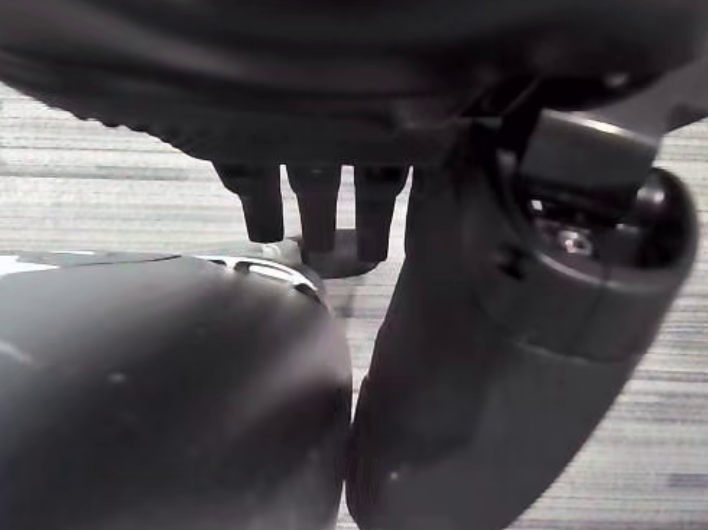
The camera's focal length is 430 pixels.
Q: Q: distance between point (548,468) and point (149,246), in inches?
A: They're about 26.4in apart.
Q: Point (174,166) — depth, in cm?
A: The depth is 65.3cm.
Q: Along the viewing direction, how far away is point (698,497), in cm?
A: I'd estimate 62.9cm.
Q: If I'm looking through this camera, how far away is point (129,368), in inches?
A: The depth is 3.4in.
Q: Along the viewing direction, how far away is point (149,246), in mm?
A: Somewhere near 663mm.
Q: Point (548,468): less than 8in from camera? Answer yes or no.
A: Yes.
